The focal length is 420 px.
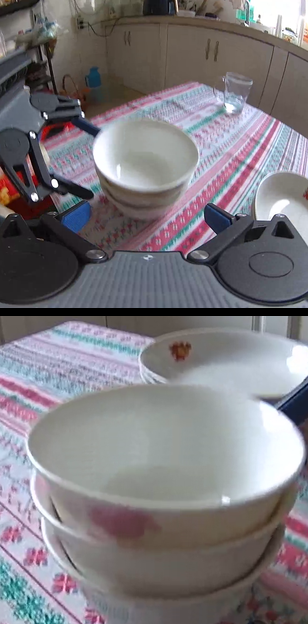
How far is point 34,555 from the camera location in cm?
23.3

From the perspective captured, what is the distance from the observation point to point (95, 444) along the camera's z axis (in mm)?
197

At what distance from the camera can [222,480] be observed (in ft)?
0.662

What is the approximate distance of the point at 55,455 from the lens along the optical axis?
0.572 feet

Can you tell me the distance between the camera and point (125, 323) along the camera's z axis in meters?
1.267

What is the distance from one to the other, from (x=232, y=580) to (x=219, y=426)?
0.084 meters

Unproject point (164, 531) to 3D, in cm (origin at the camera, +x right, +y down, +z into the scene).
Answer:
(0.3, 1.8, 12.5)

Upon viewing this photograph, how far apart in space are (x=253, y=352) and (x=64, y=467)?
32.7cm

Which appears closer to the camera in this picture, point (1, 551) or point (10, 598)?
point (10, 598)

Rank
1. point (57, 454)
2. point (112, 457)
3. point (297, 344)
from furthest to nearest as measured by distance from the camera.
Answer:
point (297, 344)
point (112, 457)
point (57, 454)

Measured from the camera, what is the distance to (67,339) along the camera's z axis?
58.7 cm

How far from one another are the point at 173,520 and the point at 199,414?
0.098 meters

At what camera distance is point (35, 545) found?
0.792ft

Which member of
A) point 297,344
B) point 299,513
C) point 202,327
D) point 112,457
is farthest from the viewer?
point 202,327

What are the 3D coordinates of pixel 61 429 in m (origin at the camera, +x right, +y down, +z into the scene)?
(-0.041, -0.019, 0.183)

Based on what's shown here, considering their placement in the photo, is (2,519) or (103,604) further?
(2,519)

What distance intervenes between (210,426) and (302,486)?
0.379 feet

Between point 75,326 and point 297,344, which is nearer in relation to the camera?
point 297,344

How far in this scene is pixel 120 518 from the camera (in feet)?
0.409

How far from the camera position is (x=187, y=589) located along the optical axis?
0.143 meters

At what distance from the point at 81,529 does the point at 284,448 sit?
0.296 ft

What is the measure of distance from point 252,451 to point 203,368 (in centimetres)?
26.2

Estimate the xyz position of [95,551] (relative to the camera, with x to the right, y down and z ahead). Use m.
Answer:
(-0.020, 0.027, 0.137)
